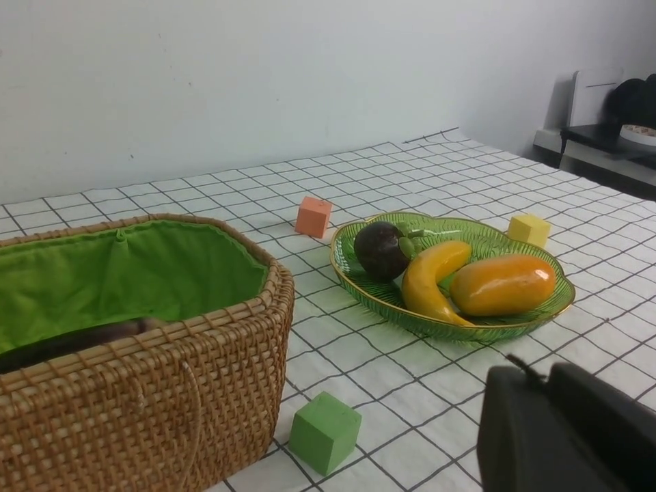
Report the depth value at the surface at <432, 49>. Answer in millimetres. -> About 1215mm.
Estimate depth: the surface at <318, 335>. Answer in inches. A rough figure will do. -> About 23in.
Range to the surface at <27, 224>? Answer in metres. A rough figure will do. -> About 0.75m.
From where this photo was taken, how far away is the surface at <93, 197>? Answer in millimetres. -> About 843mm.
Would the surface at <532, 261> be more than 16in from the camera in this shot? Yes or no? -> Yes.
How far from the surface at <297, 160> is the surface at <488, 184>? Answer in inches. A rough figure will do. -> About 13in.
